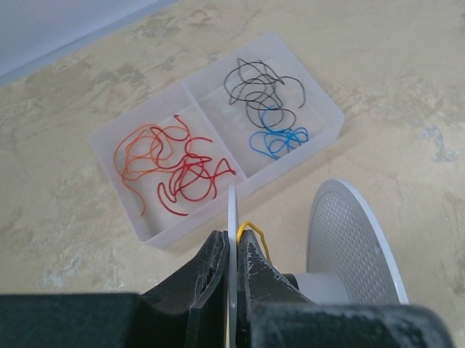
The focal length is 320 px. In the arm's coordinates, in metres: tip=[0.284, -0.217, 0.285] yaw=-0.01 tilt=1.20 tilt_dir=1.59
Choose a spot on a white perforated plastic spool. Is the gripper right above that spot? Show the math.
White perforated plastic spool: pixel (347, 247)
Spot straight below the gripper: (265, 282)
Error right in the picture ≈ 0.055 m
Error up in the picture ≈ 0.000 m
Picture right, in the arm's axes = (cos(yaw), sin(yaw)) = (cos(-0.01), sin(-0.01)) = (1.000, -0.010)
Picture up, in the arm's axes = (-sin(yaw), cos(yaw)) = (0.010, 1.000)
Move = error right × picture right + error up × picture up = 0.055 × (1.000, -0.010) + 0.000 × (0.010, 1.000) = (0.055, -0.001) m
Goal = tip + move = (0.284, -0.217) + (0.055, -0.001) = (0.339, -0.218) m
Length of the move = √(0.055² + (-0.001)²) = 0.055 m
Lined up (within 0.02 m)? 0.055 ≥ 0.02, so no
